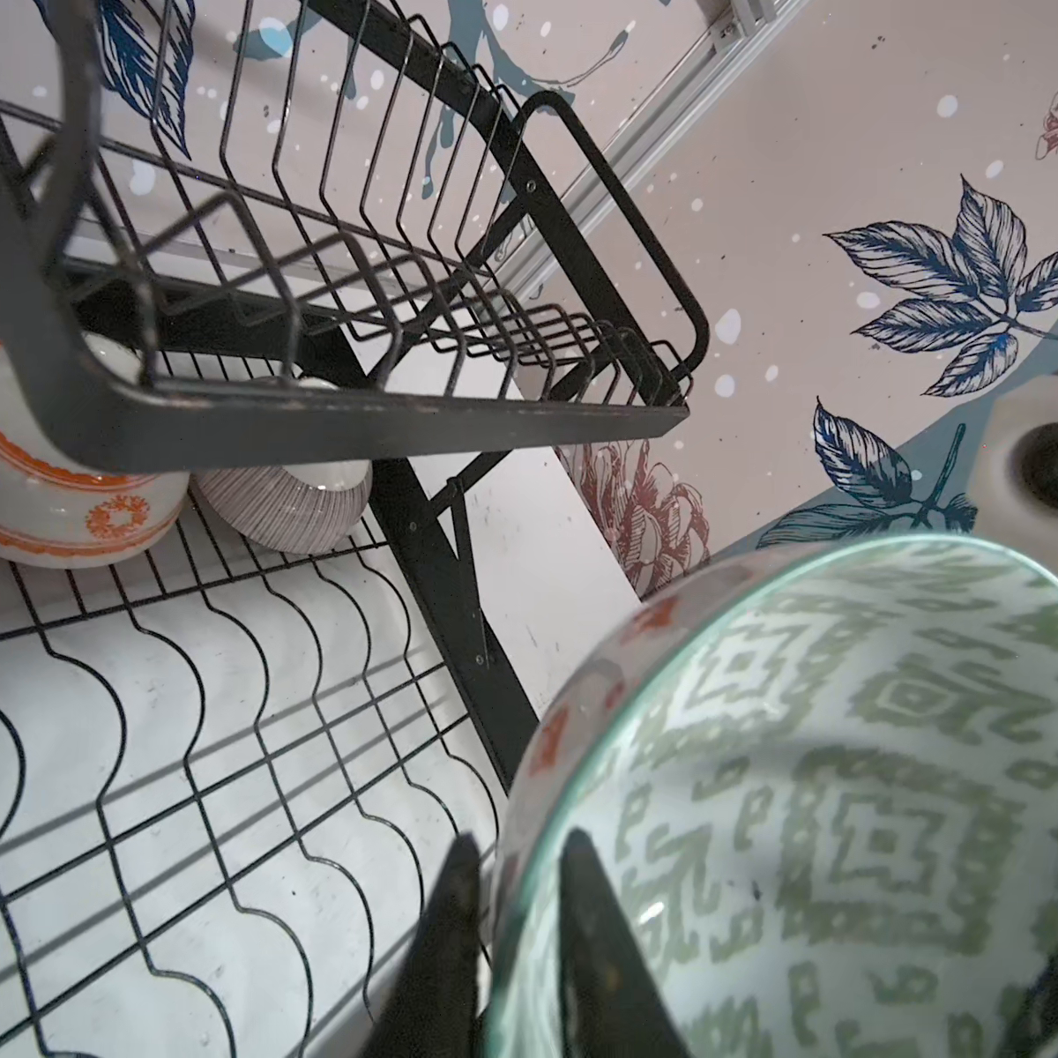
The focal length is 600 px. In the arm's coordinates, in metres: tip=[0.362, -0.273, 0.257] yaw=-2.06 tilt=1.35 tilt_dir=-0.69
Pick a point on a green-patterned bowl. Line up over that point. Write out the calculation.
Green-patterned bowl: pixel (835, 755)
Going straight down, the gripper lands at: (73, 1042)
Gap right in the picture ≈ 0.068 m
Gap up in the picture ≈ 0.026 m
Picture right, in the arm's axes = (cos(yaw), sin(yaw)) = (cos(-2.06), sin(-2.06)) = (-0.470, -0.883)
Picture up, in the arm's axes = (-sin(yaw), cos(yaw)) = (0.883, -0.470)
Move = gap right * picture right + gap up * picture up = 0.068 * (-0.470, -0.883) + 0.026 * (0.883, -0.470) = (-0.009, -0.072) m
Target = tip + move = (0.362, -0.273) + (-0.009, -0.072) = (0.353, -0.345) m
Distance to move = sqrt((-0.009)^2 + (-0.072)^2) = 0.073 m
Lined up before the move (within 0.02 m)? 0.073 >= 0.02, so no
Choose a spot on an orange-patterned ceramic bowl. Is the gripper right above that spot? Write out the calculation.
Orange-patterned ceramic bowl: pixel (6, 494)
Going straight down, the gripper lands at: (73, 1042)
Gap right in the picture ≈ -0.111 m
Gap up in the picture ≈ 0.149 m
Picture right, in the arm's axes = (cos(yaw), sin(yaw)) = (cos(-2.06), sin(-2.06)) = (-0.470, -0.883)
Picture up, in the arm's axes = (-sin(yaw), cos(yaw)) = (0.883, -0.470)
Move = gap right * picture right + gap up * picture up = -0.111 * (-0.470, -0.883) + 0.149 * (0.883, -0.470) = (0.184, 0.028) m
Target = tip + move = (0.362, -0.273) + (0.184, 0.028) = (0.546, -0.245) m
Distance to move = sqrt(0.184^2 + 0.028^2) = 0.186 m
Lined up (within 0.02 m)? 0.186 >= 0.02, so no
